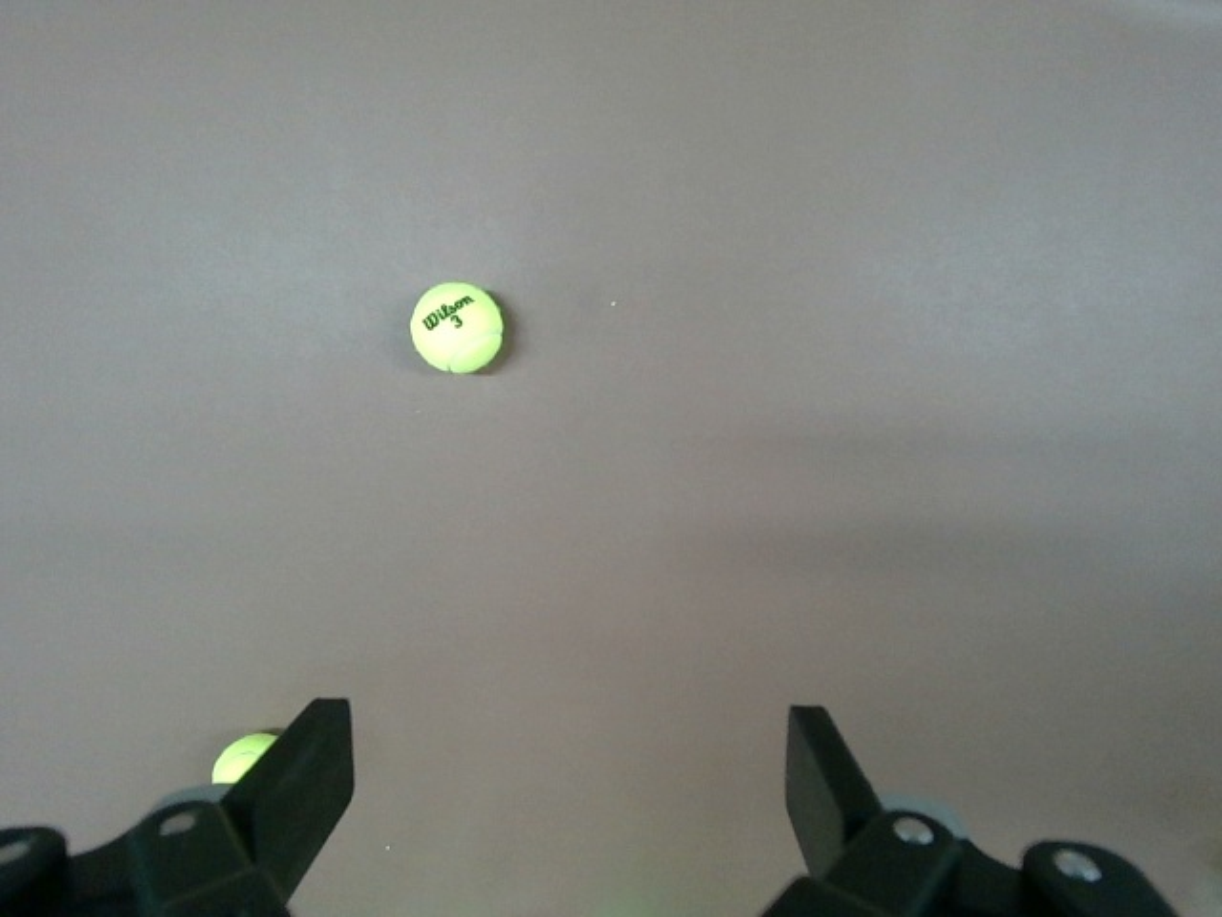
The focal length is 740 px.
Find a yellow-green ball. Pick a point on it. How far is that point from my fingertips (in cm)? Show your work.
Where the fingertips would meet: at (570, 746), depth ≈ 16.4 cm
Yellow-green ball: at (455, 319), depth ≈ 54.7 cm
Ahead = object depth − fingertip depth = 54.7 − 16.4 = 38.3 cm
Right of the fingertips ≈ -10.9 cm
Down from the fingertips ≈ -17.1 cm
Distance = √(ahead² + right² + down²) = √(38.3² + (-10.9)² + (-17.1)²) = 43.3 cm
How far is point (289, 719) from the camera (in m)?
0.657
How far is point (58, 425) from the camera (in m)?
0.613
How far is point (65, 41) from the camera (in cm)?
56.6
